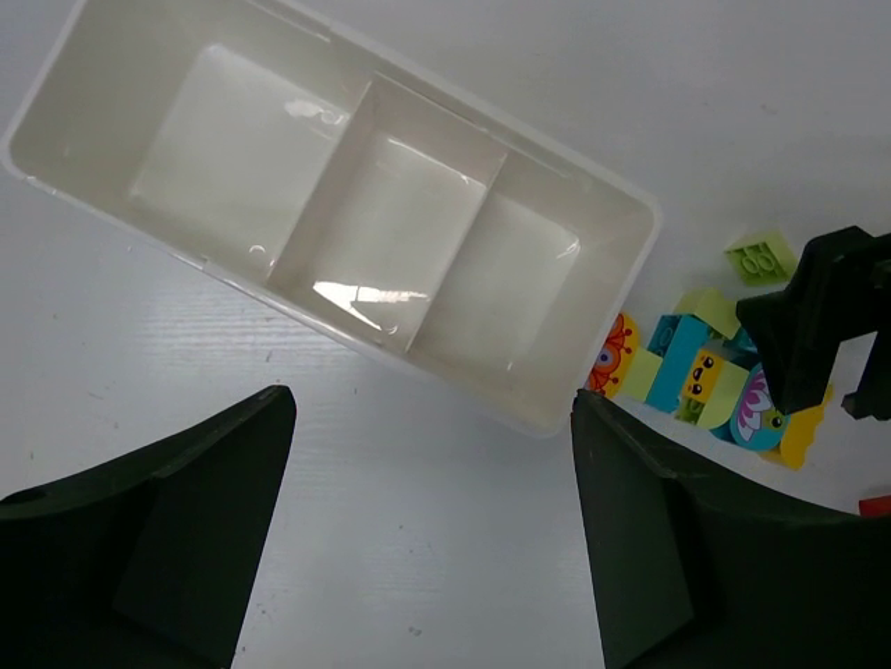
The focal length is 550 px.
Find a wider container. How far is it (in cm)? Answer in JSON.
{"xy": [293, 159], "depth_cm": 36.4}
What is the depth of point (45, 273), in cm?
35.6
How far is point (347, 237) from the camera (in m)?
0.366
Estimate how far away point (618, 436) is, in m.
0.104
